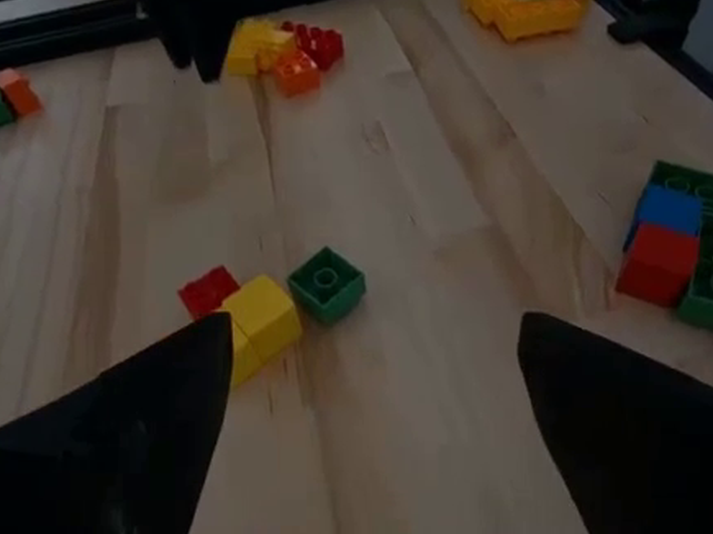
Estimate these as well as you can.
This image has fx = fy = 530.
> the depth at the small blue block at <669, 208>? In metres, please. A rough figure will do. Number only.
0.30
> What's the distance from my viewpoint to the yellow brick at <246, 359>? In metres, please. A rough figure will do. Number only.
0.28
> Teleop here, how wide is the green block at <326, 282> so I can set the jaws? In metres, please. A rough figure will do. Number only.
0.04
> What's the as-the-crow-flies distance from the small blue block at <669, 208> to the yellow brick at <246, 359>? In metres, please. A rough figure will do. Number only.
0.25
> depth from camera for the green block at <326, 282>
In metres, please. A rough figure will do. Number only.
0.31
